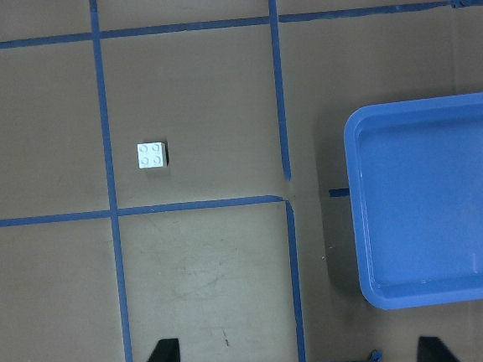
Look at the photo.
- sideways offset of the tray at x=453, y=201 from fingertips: Right 237 millimetres
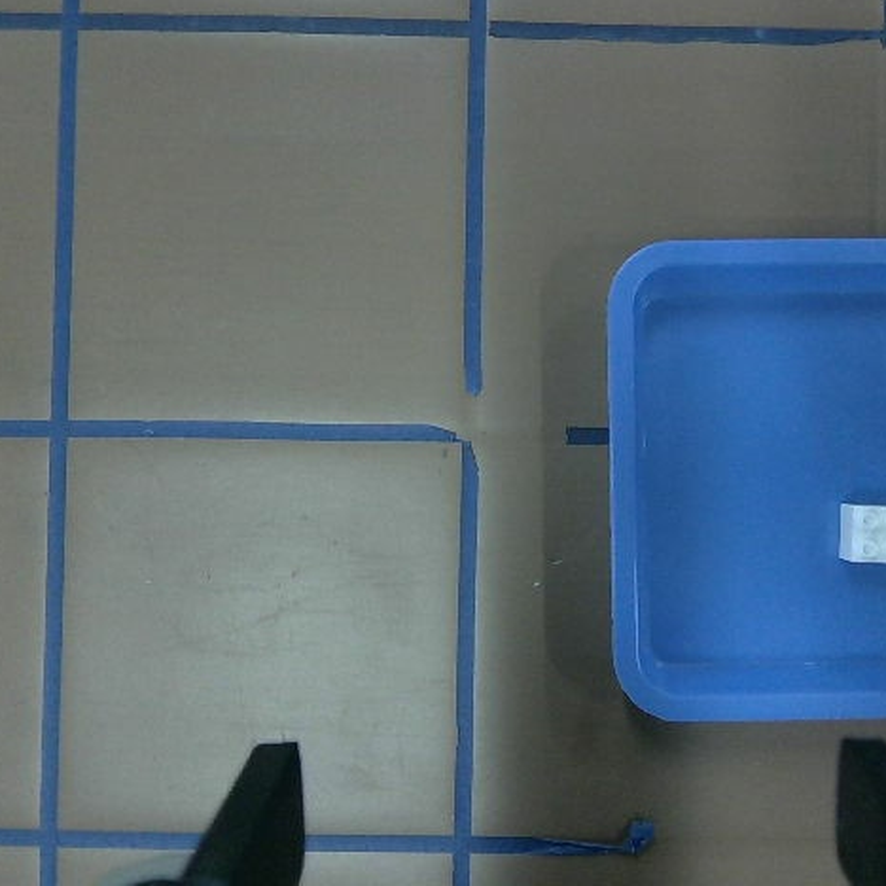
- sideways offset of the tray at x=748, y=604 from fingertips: Right 129 millimetres
